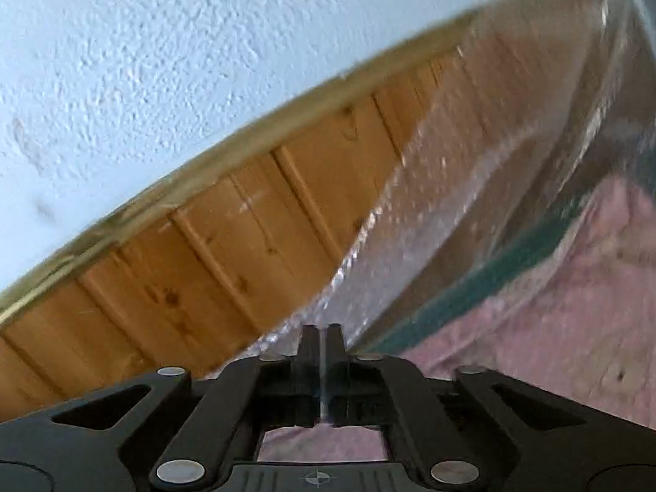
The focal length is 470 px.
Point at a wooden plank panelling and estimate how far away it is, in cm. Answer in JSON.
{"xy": [249, 228], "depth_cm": 33.8}
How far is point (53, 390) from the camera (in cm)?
32.6
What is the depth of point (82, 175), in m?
0.285
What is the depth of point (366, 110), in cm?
33.9
